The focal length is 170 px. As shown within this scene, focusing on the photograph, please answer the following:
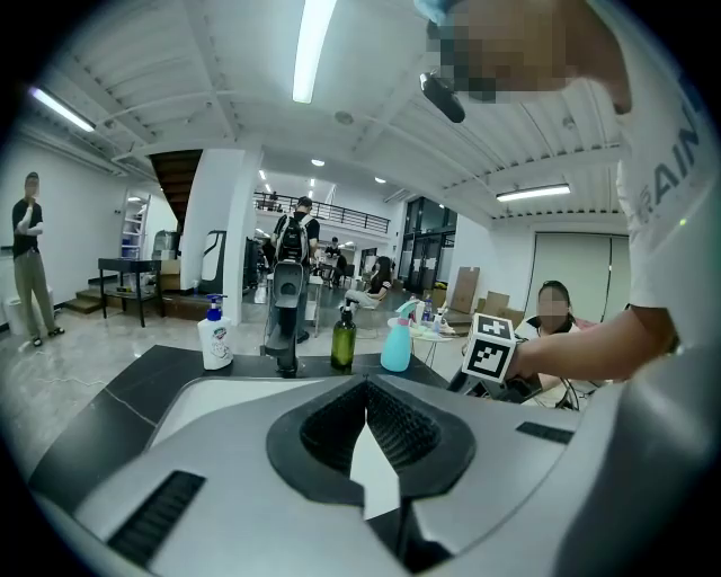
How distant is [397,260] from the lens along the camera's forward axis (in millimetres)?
5324

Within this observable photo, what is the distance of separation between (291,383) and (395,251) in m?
5.253

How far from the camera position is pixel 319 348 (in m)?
2.009

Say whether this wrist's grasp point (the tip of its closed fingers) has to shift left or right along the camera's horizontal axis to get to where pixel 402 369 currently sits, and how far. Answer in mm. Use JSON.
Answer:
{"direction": "right", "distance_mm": 101}

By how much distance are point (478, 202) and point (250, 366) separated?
439.6cm

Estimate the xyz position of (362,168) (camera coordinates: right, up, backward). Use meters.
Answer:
(-0.015, 1.924, -2.334)

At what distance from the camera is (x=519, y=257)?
10.060 ft

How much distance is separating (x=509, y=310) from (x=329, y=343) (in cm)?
376.1

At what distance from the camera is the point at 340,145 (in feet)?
6.839

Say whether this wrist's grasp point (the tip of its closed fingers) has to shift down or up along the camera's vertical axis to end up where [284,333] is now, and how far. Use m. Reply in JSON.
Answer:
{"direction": "down", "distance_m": 0.037}

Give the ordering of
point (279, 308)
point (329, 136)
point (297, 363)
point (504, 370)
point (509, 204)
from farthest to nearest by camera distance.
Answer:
1. point (509, 204)
2. point (329, 136)
3. point (297, 363)
4. point (279, 308)
5. point (504, 370)

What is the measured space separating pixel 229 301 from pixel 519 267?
5546mm

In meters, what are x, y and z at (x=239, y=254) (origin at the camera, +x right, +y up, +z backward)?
(-1.635, 0.490, -1.941)

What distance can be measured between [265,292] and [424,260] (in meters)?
4.454

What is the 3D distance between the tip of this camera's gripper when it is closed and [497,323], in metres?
0.255

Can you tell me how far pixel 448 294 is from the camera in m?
4.758

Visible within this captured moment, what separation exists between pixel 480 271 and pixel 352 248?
3804 millimetres

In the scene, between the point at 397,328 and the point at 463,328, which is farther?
the point at 463,328

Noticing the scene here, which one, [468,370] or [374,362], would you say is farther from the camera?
[374,362]

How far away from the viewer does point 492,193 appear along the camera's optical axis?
221.4 centimetres

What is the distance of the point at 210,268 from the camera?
2.145 meters

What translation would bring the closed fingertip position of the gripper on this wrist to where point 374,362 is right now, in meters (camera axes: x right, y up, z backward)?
(0.026, -0.158, -0.371)

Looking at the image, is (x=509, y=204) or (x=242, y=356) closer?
(x=242, y=356)

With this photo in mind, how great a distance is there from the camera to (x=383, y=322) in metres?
2.991

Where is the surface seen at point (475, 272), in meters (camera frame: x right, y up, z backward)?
(2.943, 0.495, -3.967)

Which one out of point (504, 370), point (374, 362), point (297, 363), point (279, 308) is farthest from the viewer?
point (374, 362)

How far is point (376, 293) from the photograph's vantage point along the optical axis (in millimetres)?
2470
